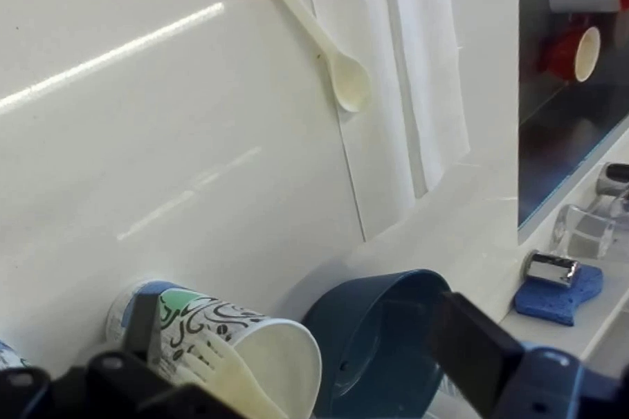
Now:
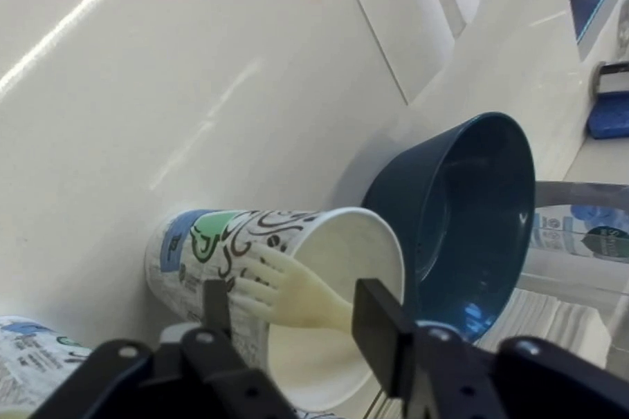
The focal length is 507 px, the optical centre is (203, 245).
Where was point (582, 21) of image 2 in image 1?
[527, 211]
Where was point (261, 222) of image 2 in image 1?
[216, 311]
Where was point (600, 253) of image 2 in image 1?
hidden
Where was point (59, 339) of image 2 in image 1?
[22, 360]
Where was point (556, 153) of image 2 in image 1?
hidden
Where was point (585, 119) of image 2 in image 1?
[513, 293]
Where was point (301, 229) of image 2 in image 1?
[246, 327]
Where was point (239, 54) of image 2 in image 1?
[238, 165]
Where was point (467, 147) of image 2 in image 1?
[405, 291]
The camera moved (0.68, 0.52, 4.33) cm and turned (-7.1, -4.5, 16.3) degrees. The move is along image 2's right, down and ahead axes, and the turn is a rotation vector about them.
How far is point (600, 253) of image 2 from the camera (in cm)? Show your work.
Match in image 1: hidden, so can't triangulate
Estimated depth ~ 47.7 cm
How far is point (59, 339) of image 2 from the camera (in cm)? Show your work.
Match in image 1: (22, 360)
Lens distortion: small
With the camera's turn undone = (22, 360) rotated by (7.1, 4.5, -16.3) degrees = (98, 333)
Shift in x = 98 - 59 = 39 px
Pixels from centre = 98 - 203 = -105 px
Depth = (focal length * move right - pixels from centre * move ahead) / shift = (507 * 0.68 - (-105) * 4.33) / 39 = (344.76 - (-454.65)) / 39 = 799.41 / 39 = 20.5 cm
